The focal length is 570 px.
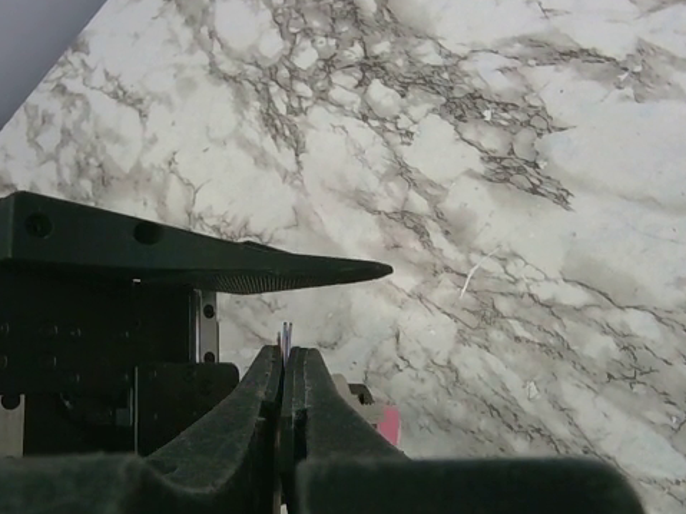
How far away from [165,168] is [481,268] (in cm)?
30.2

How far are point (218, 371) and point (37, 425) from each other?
6.9 cm

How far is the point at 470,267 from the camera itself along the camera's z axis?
37.4 centimetres

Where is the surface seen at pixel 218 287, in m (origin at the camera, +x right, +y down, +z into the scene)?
(-0.043, 0.011, 0.194)

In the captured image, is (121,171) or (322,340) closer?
(322,340)

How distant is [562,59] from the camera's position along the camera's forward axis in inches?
15.68

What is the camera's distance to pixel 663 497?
29.3 cm

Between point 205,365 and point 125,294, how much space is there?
43 millimetres

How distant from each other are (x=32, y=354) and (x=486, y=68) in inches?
14.21

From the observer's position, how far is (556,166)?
0.37 m

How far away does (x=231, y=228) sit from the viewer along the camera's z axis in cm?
46.1

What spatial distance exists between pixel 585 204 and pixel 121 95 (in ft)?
1.49

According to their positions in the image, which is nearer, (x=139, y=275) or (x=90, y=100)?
(x=139, y=275)

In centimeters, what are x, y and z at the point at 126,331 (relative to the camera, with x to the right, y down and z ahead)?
(-7.6, 2.6, 19.4)

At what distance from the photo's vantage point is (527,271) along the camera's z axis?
1.177 ft

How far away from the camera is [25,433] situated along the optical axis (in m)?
0.17

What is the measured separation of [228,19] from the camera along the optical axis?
54.4 cm

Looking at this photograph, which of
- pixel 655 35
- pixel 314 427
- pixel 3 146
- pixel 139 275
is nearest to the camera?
pixel 314 427

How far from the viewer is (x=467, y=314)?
36.4 centimetres

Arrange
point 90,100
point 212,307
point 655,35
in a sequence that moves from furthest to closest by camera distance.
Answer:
point 90,100 → point 655,35 → point 212,307

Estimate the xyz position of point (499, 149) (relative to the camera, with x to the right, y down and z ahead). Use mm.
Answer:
(106, -73, 394)

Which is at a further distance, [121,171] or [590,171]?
[121,171]

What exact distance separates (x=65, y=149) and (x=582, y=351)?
523 mm
